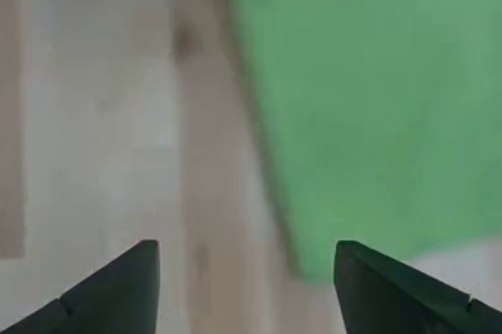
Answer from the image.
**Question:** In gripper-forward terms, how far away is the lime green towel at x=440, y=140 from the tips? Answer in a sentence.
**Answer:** The gripper's remaining advance to be level with the lime green towel at x=440, y=140 is 16.9 cm.

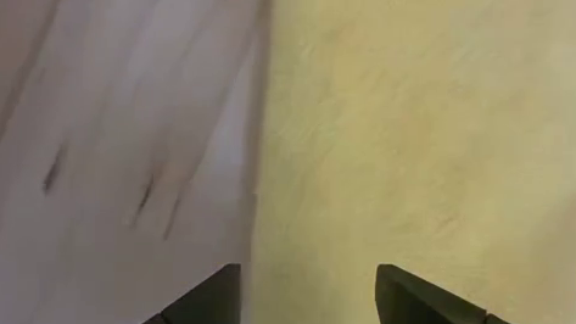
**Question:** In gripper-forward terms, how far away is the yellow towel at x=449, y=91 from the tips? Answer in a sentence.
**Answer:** The gripper's remaining advance to be level with the yellow towel at x=449, y=91 is 6.2 cm.

